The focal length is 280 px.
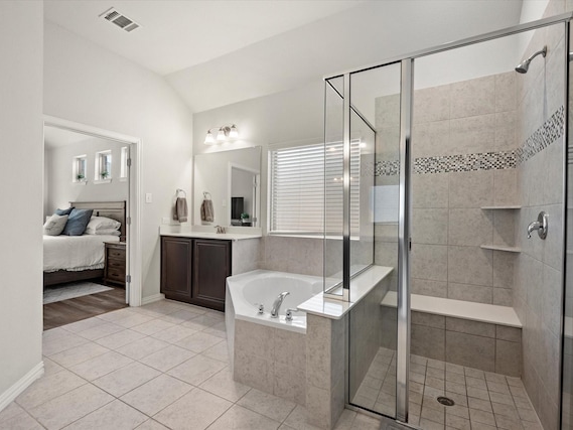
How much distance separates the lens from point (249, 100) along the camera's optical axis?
11.6 ft

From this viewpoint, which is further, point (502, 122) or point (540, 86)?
point (502, 122)

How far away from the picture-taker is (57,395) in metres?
1.71

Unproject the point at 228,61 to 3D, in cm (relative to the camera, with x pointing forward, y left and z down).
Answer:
(322, 67, -176)

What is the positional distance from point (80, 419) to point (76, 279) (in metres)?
3.35

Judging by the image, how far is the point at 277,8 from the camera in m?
2.42

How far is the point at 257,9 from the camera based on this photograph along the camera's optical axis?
96.3 inches

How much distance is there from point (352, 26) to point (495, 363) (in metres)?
2.91

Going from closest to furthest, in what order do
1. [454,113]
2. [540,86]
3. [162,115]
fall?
[540,86]
[454,113]
[162,115]

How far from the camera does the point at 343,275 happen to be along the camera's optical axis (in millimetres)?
1676

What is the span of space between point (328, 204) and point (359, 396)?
1167 millimetres

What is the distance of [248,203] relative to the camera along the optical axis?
3487 mm

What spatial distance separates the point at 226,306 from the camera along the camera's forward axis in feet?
9.38

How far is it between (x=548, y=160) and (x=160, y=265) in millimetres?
3863

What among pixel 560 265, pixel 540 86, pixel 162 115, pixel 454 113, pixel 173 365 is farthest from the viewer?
pixel 162 115

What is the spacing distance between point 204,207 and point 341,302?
276cm

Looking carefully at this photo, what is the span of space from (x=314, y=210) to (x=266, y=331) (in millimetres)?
1558

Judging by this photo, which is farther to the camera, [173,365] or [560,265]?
[173,365]

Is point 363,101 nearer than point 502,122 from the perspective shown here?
Yes

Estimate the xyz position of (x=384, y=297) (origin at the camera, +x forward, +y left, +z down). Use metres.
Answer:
(1.69, -0.59, 0.50)

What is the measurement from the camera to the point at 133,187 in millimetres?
3383

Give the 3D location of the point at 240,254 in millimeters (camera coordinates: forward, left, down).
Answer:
(3140, 519, 440)

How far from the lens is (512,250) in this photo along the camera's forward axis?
211 cm
